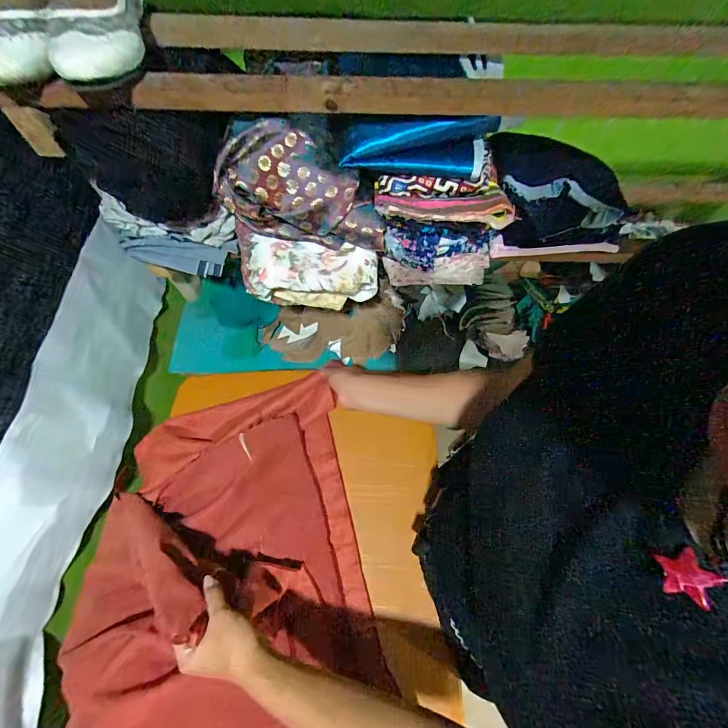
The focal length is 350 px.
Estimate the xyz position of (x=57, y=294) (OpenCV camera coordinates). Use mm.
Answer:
(-475, -108, 544)

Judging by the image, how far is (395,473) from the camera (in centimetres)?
59.0

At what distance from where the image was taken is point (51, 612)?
0.574m

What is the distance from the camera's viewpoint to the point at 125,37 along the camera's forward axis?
0.362 metres

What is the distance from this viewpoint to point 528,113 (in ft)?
1.446

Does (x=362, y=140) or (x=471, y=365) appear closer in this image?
(x=362, y=140)

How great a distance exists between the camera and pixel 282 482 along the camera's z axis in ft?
1.831

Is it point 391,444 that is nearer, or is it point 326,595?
point 326,595

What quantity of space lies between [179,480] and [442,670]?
46.8 centimetres

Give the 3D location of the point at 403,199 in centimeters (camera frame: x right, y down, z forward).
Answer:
(5.5, -23.1, 49.3)

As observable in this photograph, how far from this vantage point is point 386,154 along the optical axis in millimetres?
458

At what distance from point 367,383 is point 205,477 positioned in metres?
0.298

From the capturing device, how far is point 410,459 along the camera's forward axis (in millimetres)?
601

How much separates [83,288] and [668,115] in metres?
0.946

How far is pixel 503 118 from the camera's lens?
435 millimetres

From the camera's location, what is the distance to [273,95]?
0.396 m

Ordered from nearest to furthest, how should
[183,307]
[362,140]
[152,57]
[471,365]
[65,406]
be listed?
[362,140], [152,57], [65,406], [471,365], [183,307]

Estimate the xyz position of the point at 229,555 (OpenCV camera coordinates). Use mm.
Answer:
(-196, 278, 509)

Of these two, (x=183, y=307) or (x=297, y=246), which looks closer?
(x=297, y=246)

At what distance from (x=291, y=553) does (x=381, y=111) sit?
0.601 m

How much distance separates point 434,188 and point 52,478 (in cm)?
73.9

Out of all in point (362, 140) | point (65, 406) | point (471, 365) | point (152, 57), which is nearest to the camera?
point (362, 140)

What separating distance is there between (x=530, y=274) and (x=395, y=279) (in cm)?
49.2
